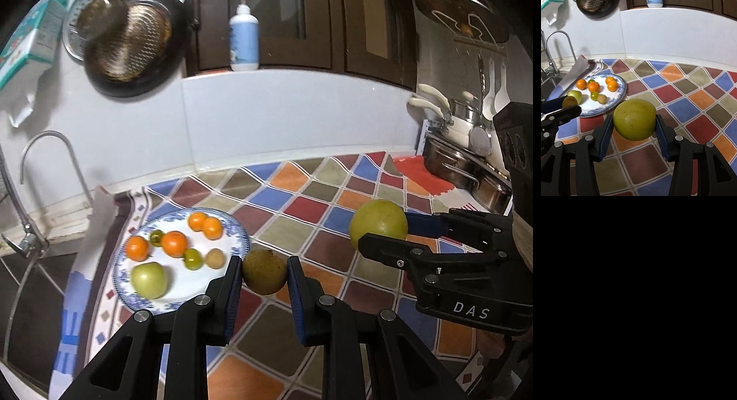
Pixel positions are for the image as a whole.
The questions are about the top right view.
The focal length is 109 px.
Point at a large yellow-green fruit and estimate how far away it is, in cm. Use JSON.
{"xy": [635, 119], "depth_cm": 10.0}
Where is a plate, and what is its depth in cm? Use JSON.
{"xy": [621, 93], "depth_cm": 32.0}
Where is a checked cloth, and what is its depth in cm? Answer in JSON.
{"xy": [694, 100], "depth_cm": 27.9}
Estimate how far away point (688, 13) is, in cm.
27.3
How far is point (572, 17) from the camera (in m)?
0.41
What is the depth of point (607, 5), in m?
0.32
